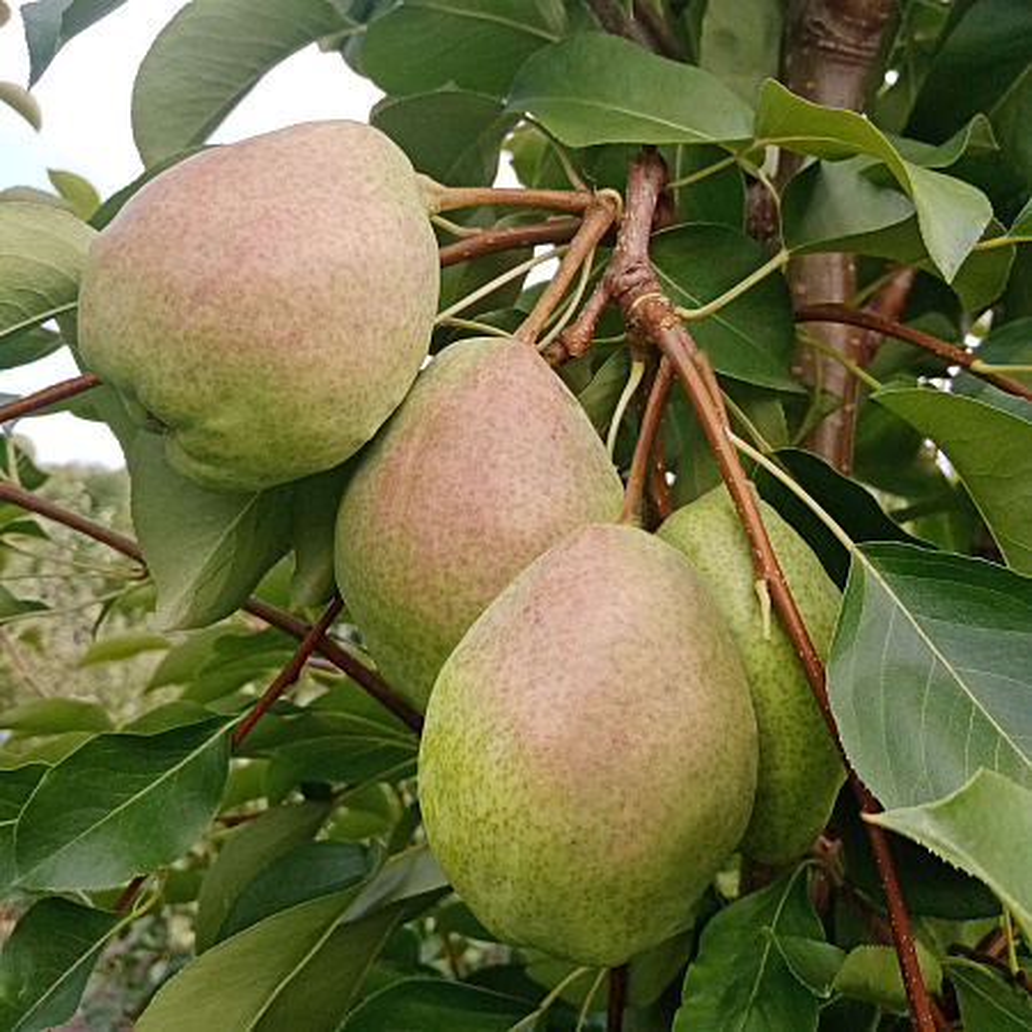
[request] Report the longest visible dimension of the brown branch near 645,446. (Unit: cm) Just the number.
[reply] 3.9
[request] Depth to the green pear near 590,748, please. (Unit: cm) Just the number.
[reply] 39.1
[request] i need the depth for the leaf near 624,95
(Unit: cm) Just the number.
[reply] 50.9
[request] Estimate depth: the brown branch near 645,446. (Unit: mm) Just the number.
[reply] 461
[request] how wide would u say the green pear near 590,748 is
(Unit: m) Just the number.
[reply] 0.067
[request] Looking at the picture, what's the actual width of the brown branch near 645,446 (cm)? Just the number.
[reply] 0.4
